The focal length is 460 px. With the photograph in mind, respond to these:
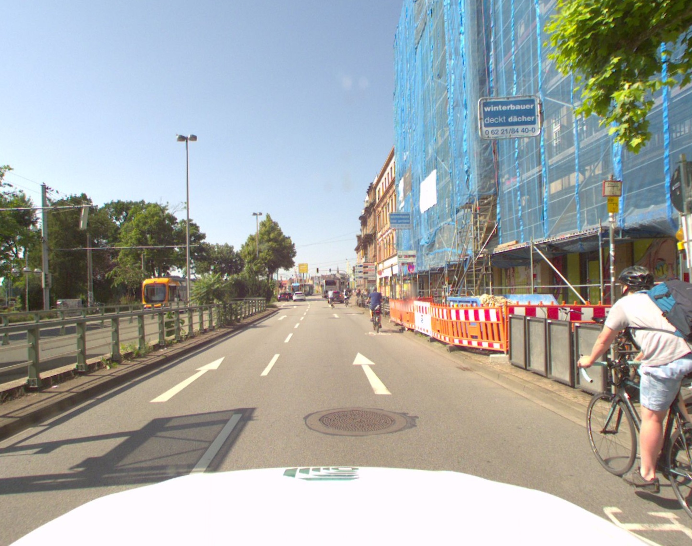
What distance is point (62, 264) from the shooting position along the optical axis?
136 feet

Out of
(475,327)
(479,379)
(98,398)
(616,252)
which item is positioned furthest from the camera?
(616,252)

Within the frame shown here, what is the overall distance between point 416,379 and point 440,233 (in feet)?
53.3

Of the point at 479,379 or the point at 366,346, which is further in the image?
the point at 366,346

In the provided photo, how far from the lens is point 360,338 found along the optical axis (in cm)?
1573

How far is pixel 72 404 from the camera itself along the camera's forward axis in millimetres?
6800

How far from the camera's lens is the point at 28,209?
18.3m

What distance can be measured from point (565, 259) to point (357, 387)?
11.5m

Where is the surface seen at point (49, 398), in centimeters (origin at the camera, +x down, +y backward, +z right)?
(185, -651, -441)

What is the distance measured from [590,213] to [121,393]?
409 inches

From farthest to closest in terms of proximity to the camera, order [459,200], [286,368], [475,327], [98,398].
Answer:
[459,200] → [475,327] → [286,368] → [98,398]

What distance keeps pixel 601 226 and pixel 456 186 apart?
8373 mm

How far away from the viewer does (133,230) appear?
63.9 meters

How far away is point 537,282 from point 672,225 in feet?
26.1

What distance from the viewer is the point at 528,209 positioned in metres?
14.0

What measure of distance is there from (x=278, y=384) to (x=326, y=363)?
2543 mm

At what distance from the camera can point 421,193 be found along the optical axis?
1092 inches

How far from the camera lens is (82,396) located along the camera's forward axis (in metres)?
7.17

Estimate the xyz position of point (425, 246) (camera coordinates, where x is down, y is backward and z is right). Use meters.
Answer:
(-1.42, -26.73, 4.37)

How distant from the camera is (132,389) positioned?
7740mm

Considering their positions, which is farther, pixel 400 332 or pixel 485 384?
pixel 400 332

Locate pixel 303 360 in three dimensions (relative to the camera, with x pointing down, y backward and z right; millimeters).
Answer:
(2009, -10525, -1005)

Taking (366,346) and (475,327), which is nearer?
(475,327)
